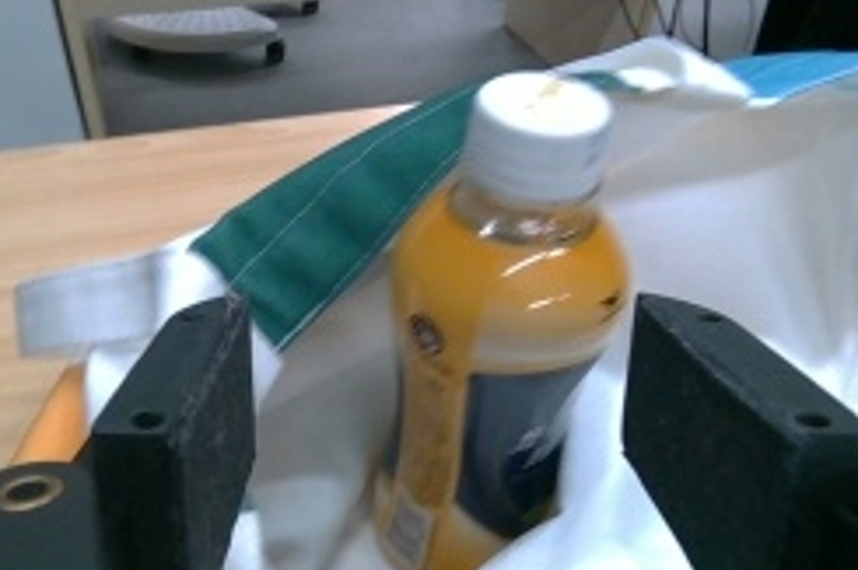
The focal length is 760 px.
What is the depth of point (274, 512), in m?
0.247
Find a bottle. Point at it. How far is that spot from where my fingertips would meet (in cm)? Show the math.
Where the fingertips would meet: pixel (426, 357), depth: about 11.4 cm
Bottle: pixel (506, 260), depth: about 17.2 cm
Forward = object depth - fingertip depth = 17.2 - 11.4 = 5.8 cm
Right of the fingertips: about 2.3 cm
Down from the fingertips: about -1.8 cm
Straight-line distance = sqrt(forward^2 + right^2 + down^2) = sqrt(5.8^2 + 2.3^2 + (-1.8)^2) = 6.5 cm
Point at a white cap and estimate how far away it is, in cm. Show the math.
Location: (537, 124)
Edges: (470, 127), (605, 149)
Size in the image = sqrt((605 - 470)^2 + (149 - 127)^2) = 137 px
True size: about 2.9 cm
Depth = focal length * true size / size in the image = 760 * 2.9 / 137 = 16.1 cm
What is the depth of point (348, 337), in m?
0.243
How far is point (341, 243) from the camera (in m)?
0.213
